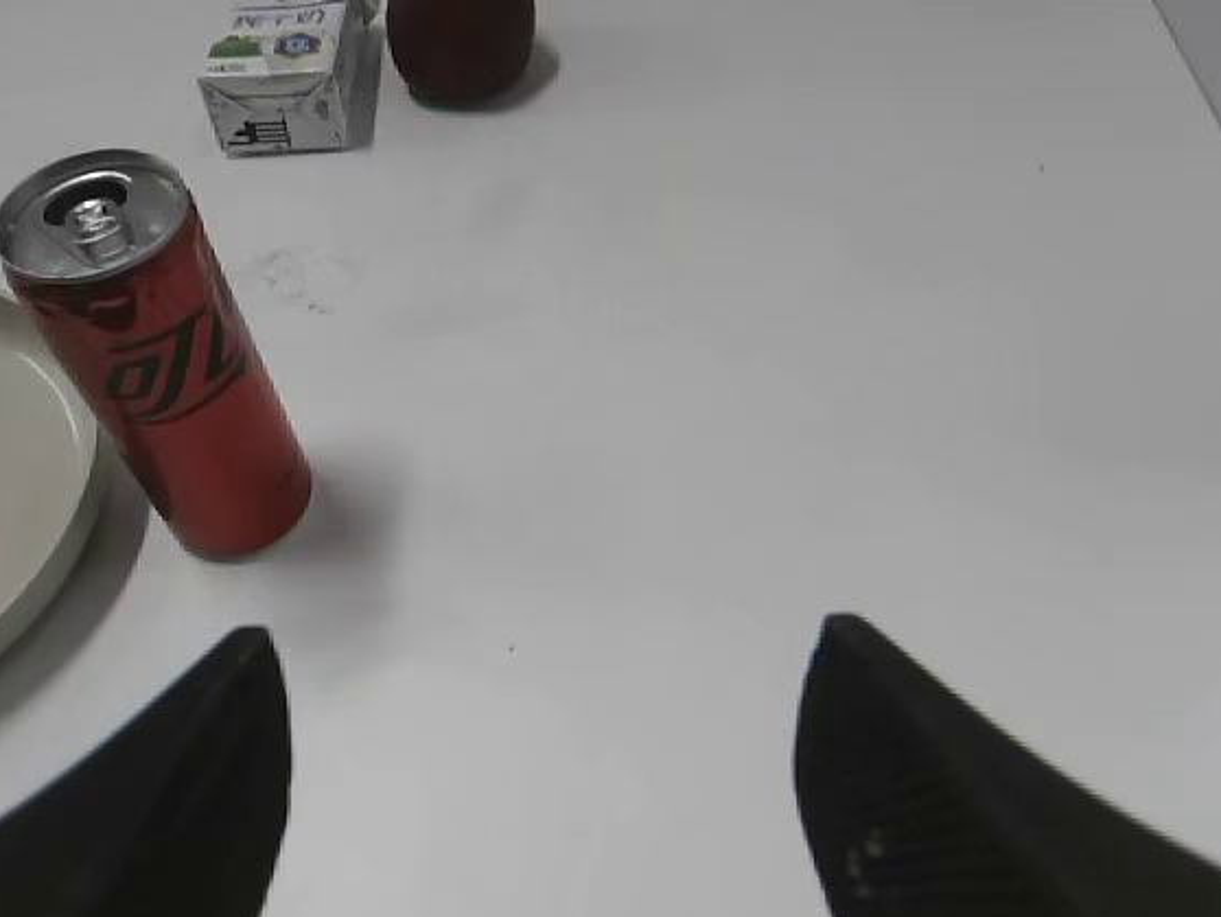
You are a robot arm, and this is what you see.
Tell me how wide the can is. Answer in centimetres. 5.2 centimeters
From the camera's point of view, is the plate or the can farther away? the plate
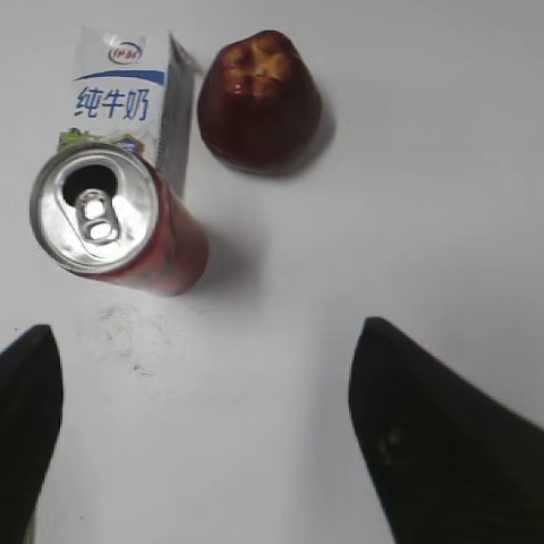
Tell me how wide the dark red fruit is. Answer in centimetres. 6.9 centimeters
From the camera's point of view, is the cola or the dark red fruit farther away? the dark red fruit
